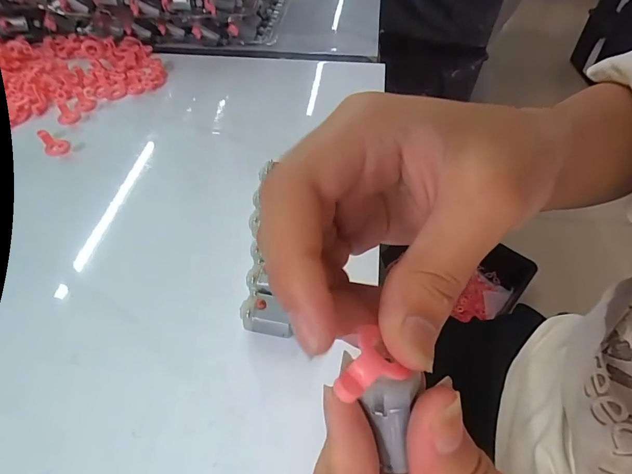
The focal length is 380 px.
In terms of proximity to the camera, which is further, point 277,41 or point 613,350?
point 277,41

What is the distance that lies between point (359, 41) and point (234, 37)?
0.13 meters

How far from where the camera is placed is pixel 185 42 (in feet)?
1.33

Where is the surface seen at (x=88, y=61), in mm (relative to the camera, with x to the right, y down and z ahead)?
(-223, -173, 375)

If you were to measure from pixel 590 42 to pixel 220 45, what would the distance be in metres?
2.26

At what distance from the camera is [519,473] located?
0.879ft

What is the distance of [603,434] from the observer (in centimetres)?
21.6

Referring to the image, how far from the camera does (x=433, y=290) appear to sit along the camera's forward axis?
0.349 ft

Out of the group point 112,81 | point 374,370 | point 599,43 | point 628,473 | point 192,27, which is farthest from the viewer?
point 599,43

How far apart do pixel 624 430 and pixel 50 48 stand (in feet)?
1.80

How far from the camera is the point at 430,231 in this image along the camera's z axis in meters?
0.11

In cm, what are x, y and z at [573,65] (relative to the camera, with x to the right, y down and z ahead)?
(134.8, -90.1, 200.3)

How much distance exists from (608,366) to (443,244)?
180 millimetres

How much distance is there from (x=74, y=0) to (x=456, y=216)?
17.40 inches

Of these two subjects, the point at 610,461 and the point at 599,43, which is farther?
the point at 599,43

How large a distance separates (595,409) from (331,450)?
208 millimetres

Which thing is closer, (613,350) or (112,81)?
(613,350)

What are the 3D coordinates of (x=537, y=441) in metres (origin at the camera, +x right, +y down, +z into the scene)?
(0.155, 0.143, 0.268)

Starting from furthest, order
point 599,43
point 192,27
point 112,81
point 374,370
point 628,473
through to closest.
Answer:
point 599,43 > point 192,27 > point 112,81 > point 628,473 > point 374,370

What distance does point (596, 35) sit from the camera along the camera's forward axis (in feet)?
6.19

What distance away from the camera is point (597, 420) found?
8.66 inches

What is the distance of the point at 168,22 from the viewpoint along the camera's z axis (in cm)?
38.8

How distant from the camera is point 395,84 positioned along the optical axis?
1483 mm
